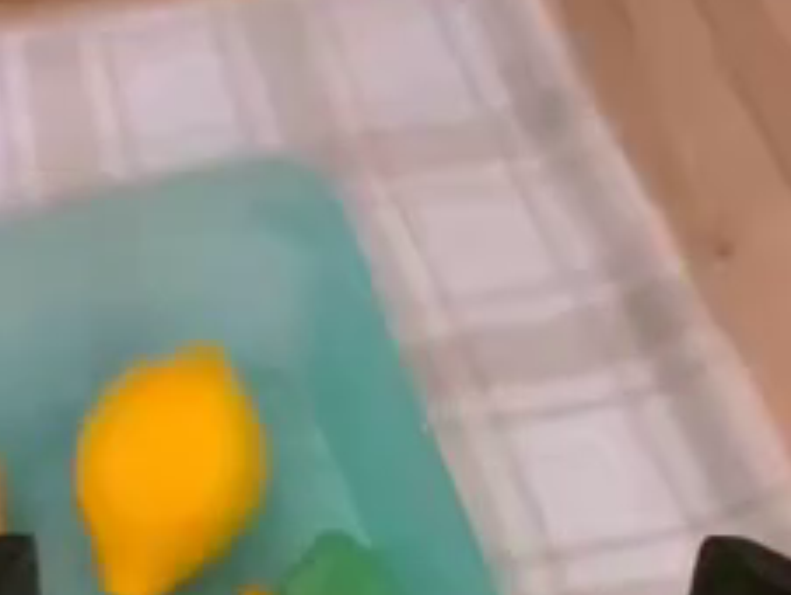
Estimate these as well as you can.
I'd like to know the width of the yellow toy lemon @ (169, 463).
around 4.3 cm
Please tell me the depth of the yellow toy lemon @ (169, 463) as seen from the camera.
around 24.8 cm
